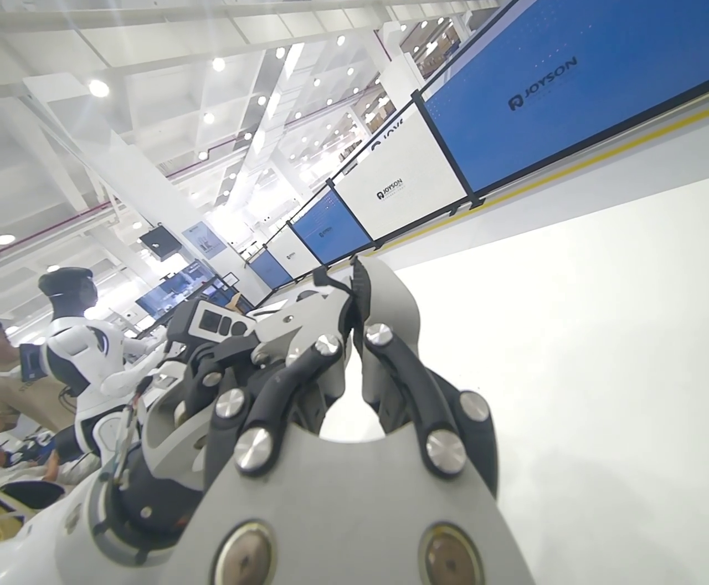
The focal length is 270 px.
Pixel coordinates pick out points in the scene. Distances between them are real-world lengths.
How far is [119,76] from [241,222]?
3533 mm

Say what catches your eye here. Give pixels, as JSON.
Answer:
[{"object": "zip tie", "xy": [326, 278]}]

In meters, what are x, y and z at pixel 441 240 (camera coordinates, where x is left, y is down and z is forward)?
(-0.719, -0.356, 2.155)

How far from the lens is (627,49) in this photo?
1349 millimetres

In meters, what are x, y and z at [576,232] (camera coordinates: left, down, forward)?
(-0.298, -0.067, 0.342)

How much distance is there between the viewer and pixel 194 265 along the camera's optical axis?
14.431 feet

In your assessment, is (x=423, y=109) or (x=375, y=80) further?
(x=375, y=80)

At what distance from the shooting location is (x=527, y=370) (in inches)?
9.92

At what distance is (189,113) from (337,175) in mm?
5931

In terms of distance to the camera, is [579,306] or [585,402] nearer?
[585,402]

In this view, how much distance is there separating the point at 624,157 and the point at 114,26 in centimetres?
779.1

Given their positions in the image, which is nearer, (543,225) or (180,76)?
(543,225)

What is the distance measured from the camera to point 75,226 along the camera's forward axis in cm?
539.5

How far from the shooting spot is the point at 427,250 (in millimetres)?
2200

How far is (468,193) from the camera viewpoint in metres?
2.304

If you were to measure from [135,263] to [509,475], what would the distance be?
25.695 feet

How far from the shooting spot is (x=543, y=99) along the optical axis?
5.463 ft

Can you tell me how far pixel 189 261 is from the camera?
4609 mm
